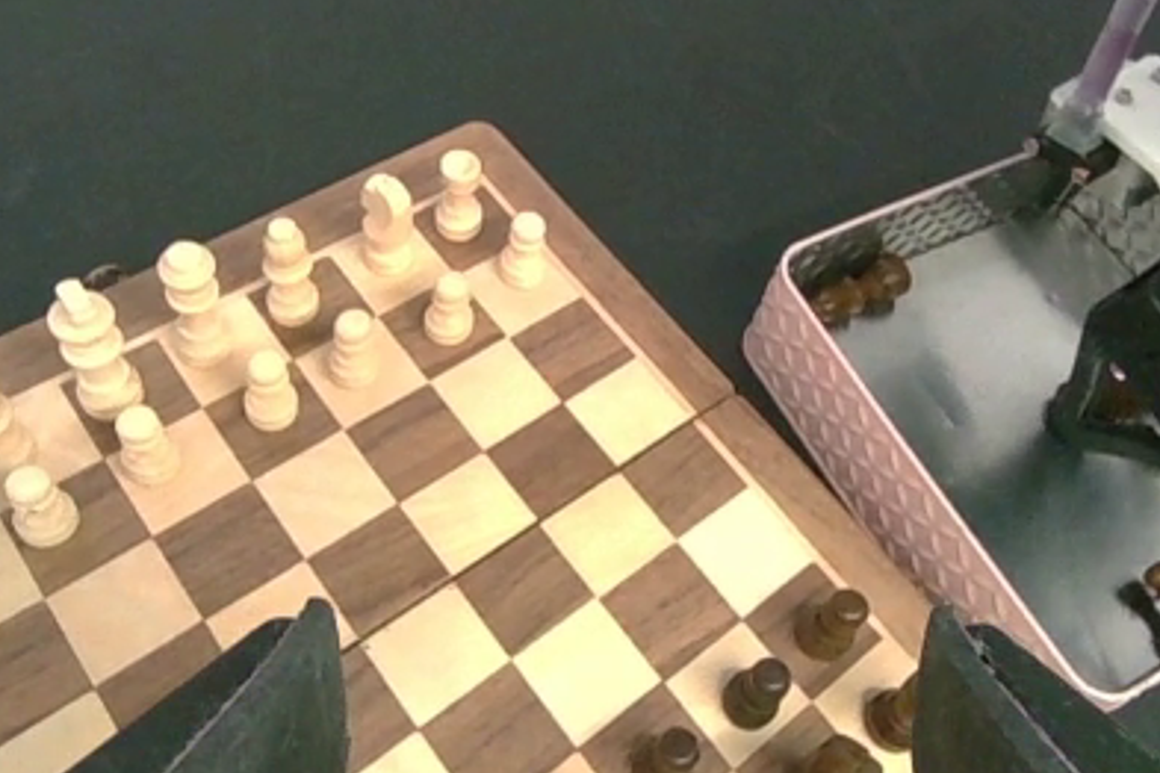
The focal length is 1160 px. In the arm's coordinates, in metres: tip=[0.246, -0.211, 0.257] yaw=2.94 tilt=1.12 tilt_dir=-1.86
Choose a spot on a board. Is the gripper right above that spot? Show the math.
Board: at (535, 438)
Going straight down, the gripper lands: below the image
Error right in the image ~ 0.006 m
Error up in the image ~ 0.152 m
Image right, in the arm's axes = (cos(yaw), sin(yaw)) = (cos(2.94), sin(2.94)) = (-0.980, 0.200)
Image up, in the arm's axes = (-sin(yaw), cos(yaw)) = (-0.200, -0.980)
Move = error right * image right + error up * image up = 0.006 * (-0.980, 0.200) + 0.152 * (-0.200, -0.980) = (-0.036, -0.148) m
Target = tip + move = (0.246, -0.211) + (-0.036, -0.148) = (0.210, -0.359) m
Length of the move = sqrt((-0.036)**2 + (-0.148)**2) = 0.152 m
Lined up (within 0.02 m)? 0.152 >= 0.02, so no
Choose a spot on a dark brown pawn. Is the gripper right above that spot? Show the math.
Dark brown pawn: at (830, 624)
Going straight down, the gripper lands: below the image
Error right in the image ~ 0.089 m
Error up in the image ~ 0.093 m
Image right, in the arm's axes = (cos(yaw), sin(yaw)) = (cos(2.94), sin(2.94)) = (-0.980, 0.200)
Image up, in the arm's axes = (-sin(yaw), cos(yaw)) = (-0.200, -0.980)
Move = error right * image right + error up * image up = 0.089 * (-0.980, 0.200) + 0.093 * (-0.200, -0.980) = (-0.106, -0.073) m
Target = tip + move = (0.246, -0.211) + (-0.106, -0.073) = (0.140, -0.284) m
Length of the move = sqrt((-0.106)**2 + (-0.073)**2) = 0.129 m
Lined up (within 0.02 m)? 0.129 >= 0.02, so no
